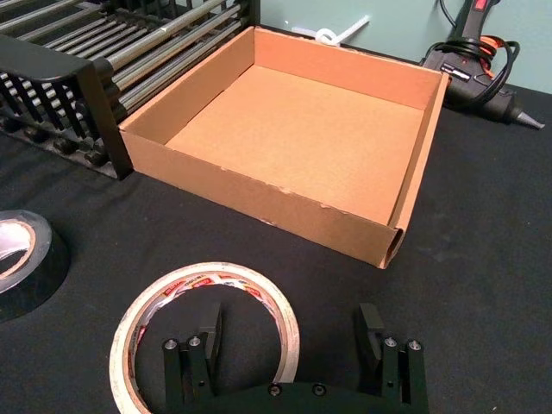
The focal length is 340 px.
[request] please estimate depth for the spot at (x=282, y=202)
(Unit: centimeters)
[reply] around 20.5 cm
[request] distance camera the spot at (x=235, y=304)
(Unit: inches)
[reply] around 7.6 in
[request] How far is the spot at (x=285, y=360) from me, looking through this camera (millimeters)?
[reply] around 165 mm
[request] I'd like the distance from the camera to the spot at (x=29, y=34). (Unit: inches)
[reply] around 13.7 in
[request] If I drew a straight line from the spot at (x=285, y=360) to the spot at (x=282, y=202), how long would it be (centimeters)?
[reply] around 8.8 cm
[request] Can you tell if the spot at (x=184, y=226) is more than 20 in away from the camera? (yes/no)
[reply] no
